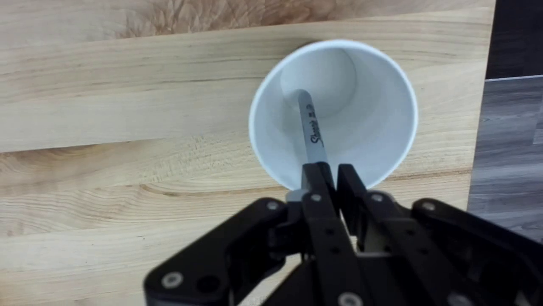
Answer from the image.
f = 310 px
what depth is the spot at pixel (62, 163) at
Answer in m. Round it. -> 0.28 m
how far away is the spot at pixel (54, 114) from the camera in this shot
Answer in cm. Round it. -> 27 cm
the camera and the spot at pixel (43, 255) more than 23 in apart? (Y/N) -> N
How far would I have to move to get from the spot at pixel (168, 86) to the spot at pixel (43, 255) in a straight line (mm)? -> 221 mm
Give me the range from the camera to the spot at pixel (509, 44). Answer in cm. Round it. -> 110 cm
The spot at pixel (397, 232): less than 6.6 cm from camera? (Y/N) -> N
